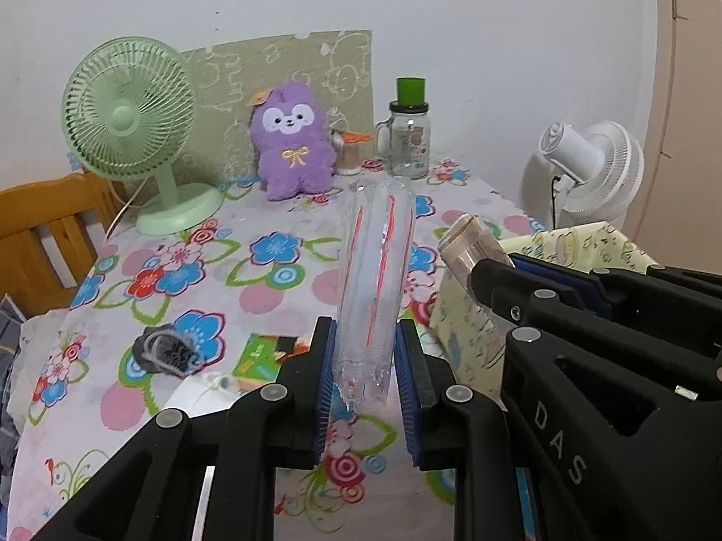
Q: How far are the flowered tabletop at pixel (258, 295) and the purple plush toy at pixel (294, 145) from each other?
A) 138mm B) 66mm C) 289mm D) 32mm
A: C) 289mm
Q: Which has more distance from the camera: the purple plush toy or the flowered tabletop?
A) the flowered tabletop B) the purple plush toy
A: B) the purple plush toy
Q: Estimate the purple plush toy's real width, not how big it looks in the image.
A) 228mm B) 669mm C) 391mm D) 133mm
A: D) 133mm
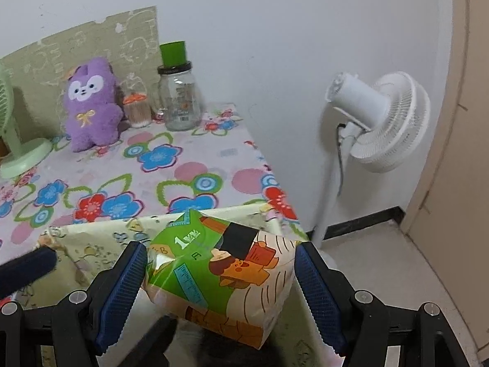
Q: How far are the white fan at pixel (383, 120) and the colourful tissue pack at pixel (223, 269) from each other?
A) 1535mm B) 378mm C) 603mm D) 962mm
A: C) 603mm
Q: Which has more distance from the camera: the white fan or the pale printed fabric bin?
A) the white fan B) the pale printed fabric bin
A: A) the white fan
